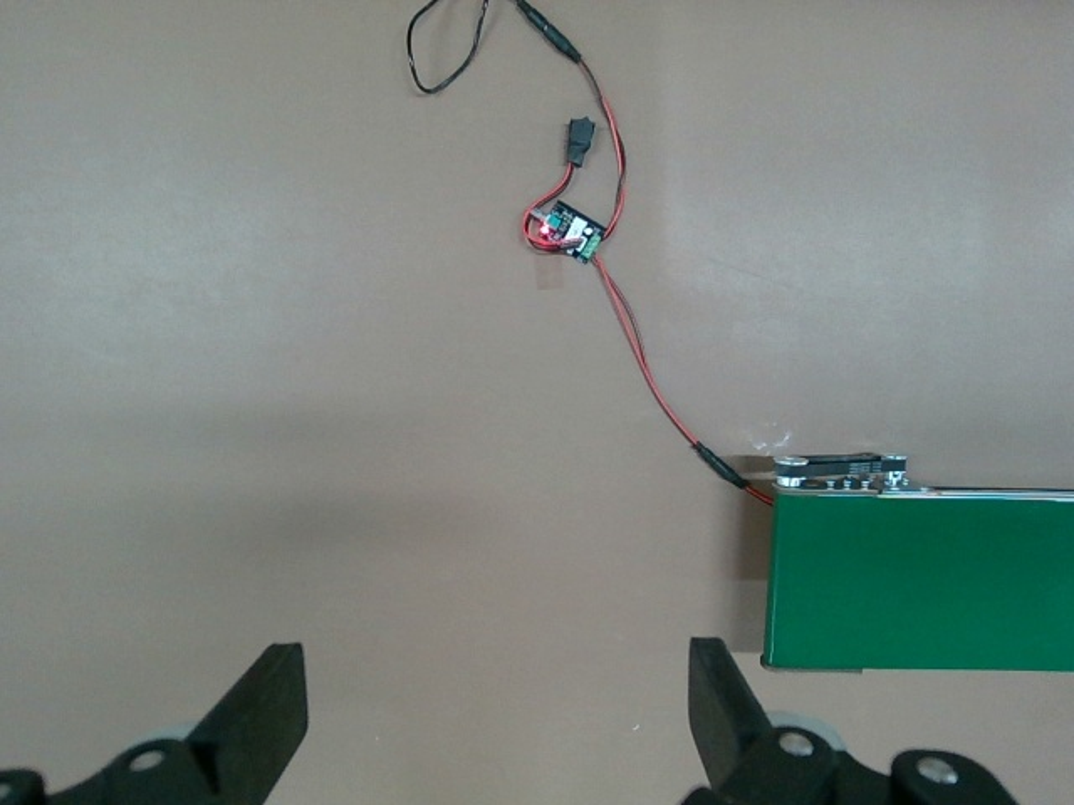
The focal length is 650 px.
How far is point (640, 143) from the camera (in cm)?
55.2
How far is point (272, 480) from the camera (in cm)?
59.1
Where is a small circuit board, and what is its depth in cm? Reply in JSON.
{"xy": [564, 225], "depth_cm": 55.0}
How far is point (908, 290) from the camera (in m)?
0.57
